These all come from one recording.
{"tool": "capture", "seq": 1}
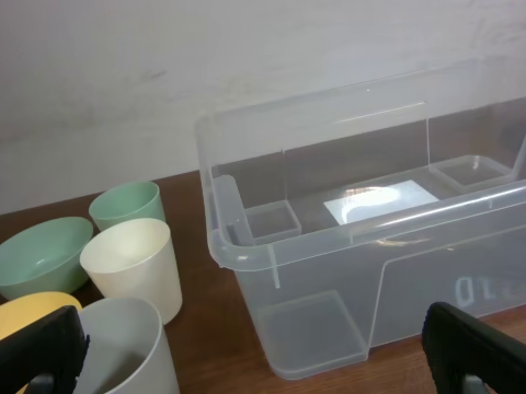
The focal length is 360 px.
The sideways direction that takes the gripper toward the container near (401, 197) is right.
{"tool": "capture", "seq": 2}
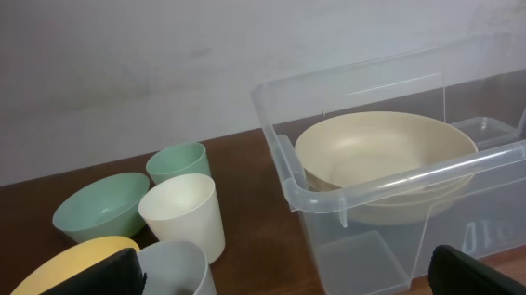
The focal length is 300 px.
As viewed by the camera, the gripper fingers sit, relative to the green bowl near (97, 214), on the right.
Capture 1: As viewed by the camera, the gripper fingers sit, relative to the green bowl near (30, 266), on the right.
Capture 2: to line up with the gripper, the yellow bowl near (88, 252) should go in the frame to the right.
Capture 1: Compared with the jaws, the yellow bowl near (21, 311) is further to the left in the image.
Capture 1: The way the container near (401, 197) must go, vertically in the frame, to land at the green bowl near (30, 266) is down.
